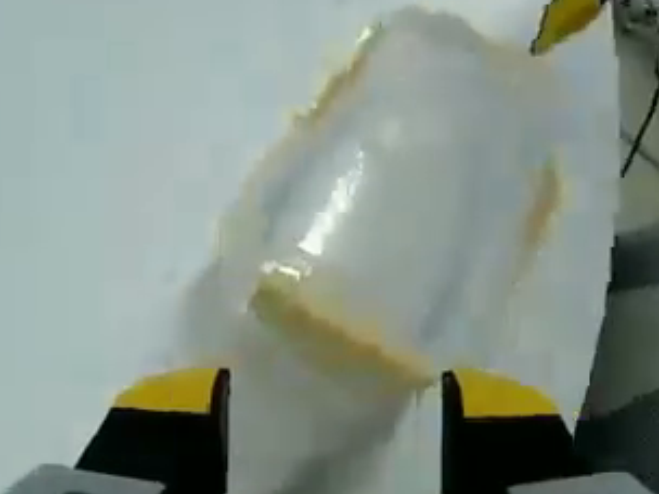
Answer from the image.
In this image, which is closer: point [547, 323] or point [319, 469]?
point [319, 469]
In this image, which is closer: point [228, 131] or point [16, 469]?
point [16, 469]
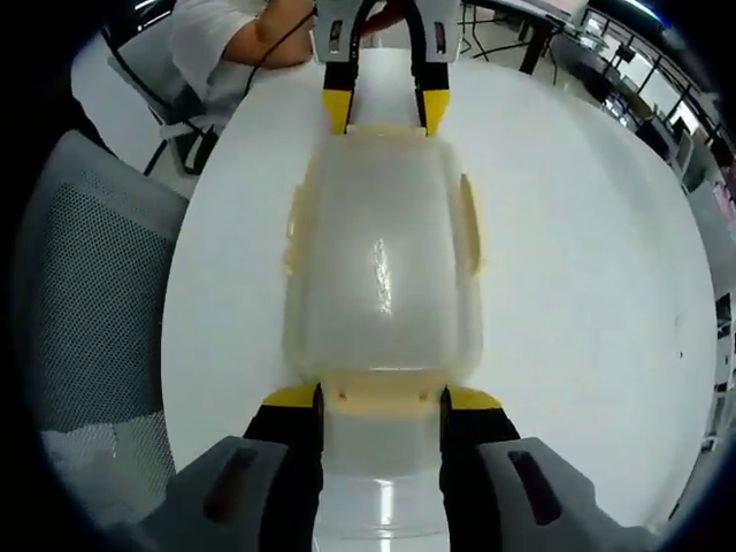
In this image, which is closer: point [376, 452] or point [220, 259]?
point [376, 452]
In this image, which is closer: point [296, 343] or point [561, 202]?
point [296, 343]
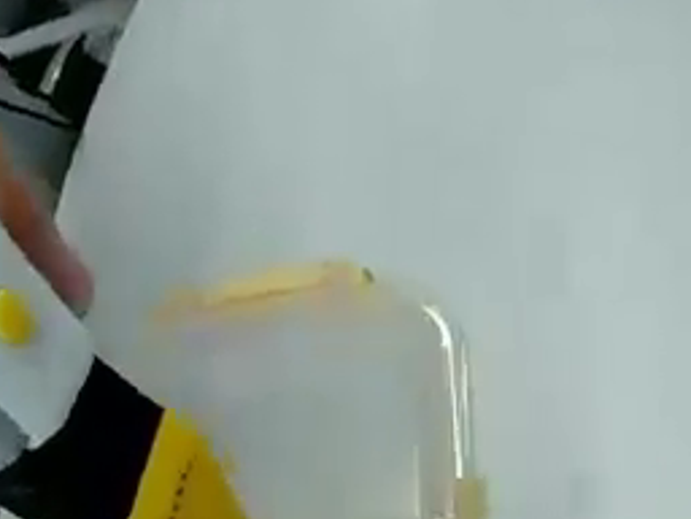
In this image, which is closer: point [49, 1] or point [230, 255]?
point [230, 255]
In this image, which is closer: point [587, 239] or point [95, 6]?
point [587, 239]
